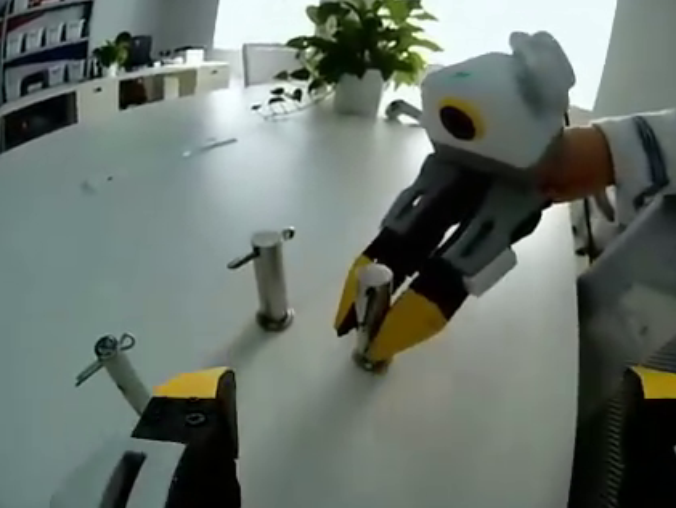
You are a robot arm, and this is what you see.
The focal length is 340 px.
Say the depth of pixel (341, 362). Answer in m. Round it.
0.21m, roughly.
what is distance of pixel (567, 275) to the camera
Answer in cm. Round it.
I'd say 29cm.
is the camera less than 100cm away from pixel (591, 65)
no
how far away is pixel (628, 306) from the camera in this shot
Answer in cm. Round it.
It's 21cm away.
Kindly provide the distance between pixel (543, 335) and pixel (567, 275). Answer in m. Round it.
Looks like 0.11m.
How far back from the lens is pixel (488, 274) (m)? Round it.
The camera is 0.17m from pixel (488, 274).
